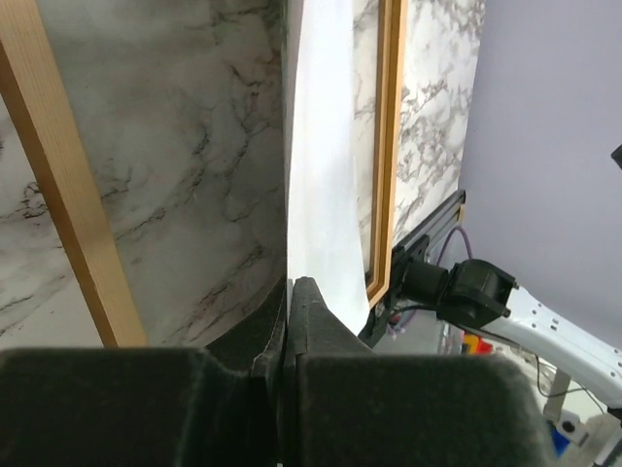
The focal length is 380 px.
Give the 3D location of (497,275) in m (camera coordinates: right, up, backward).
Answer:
(0.249, -0.051, -0.514)

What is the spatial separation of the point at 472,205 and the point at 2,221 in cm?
79.3

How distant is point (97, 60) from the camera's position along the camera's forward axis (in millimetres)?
168

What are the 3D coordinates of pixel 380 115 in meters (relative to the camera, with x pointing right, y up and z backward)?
(0.069, 0.127, -0.394)

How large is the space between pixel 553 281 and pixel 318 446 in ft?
2.898

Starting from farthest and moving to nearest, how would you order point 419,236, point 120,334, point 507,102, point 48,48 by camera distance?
point 507,102
point 419,236
point 120,334
point 48,48

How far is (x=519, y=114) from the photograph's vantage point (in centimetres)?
67.9

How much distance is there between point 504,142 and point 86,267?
0.736 m

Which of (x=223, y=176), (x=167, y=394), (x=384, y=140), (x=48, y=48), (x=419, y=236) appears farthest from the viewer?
(x=419, y=236)

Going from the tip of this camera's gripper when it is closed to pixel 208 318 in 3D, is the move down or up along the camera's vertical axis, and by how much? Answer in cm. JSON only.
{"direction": "down", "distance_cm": 3.8}

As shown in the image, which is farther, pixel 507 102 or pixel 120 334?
pixel 507 102

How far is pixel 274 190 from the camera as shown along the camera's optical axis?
29.3 cm

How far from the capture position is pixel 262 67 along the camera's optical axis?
25.1 centimetres

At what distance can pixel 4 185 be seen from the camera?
15.2cm

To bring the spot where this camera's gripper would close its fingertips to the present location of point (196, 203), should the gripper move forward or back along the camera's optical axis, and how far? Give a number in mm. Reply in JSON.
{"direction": "forward", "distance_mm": 86}

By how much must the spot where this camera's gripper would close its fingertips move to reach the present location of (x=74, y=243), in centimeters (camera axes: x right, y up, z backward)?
(-9.9, 1.6, -1.8)

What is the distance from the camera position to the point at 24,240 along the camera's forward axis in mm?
163

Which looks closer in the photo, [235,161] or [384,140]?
[235,161]

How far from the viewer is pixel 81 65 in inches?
6.44

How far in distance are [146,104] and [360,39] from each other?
8.72 inches

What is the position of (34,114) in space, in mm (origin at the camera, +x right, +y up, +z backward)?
(-103, 46, -139)

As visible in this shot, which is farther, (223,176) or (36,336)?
(223,176)

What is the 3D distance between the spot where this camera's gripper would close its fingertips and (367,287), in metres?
0.345

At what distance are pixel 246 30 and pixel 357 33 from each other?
0.136 m

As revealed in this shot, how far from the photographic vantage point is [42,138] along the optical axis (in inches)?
5.64

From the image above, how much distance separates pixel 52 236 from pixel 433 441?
192 mm

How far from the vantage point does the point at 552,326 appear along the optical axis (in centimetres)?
49.4
